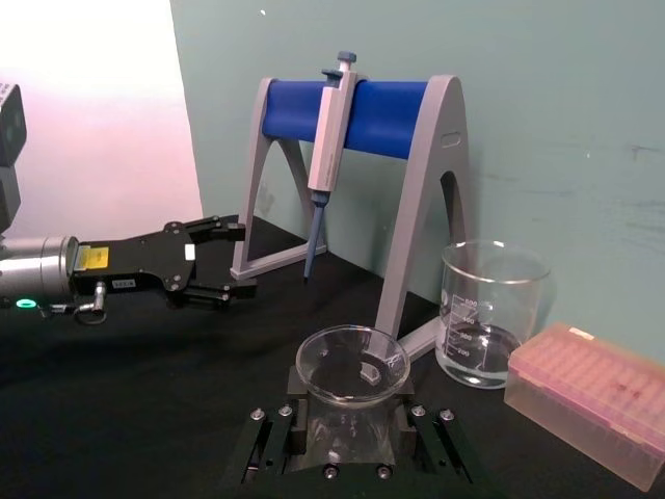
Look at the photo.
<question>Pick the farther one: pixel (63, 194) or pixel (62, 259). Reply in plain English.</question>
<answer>My answer is pixel (63, 194).</answer>
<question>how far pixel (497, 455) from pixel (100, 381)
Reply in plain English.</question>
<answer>It's about 365 mm.</answer>
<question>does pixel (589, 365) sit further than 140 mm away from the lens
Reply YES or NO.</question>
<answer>YES</answer>
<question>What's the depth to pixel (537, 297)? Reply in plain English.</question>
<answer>352 mm from the camera.</answer>
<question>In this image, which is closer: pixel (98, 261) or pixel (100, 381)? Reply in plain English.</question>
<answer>Pixel (98, 261) is in front.</answer>
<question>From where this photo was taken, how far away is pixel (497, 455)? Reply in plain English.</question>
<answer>The camera is 315 mm from pixel (497, 455).</answer>
